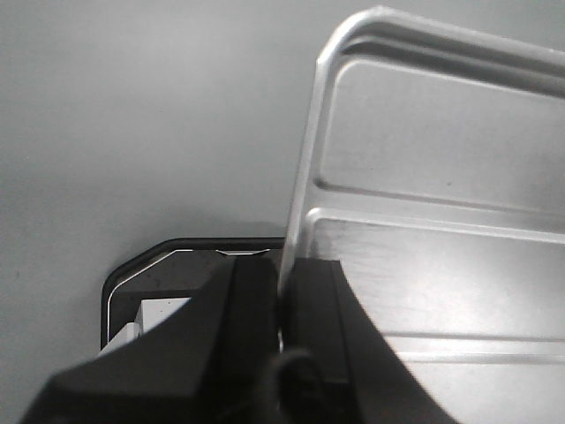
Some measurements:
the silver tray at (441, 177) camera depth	16 cm
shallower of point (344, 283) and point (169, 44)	point (344, 283)
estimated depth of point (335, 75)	14 cm
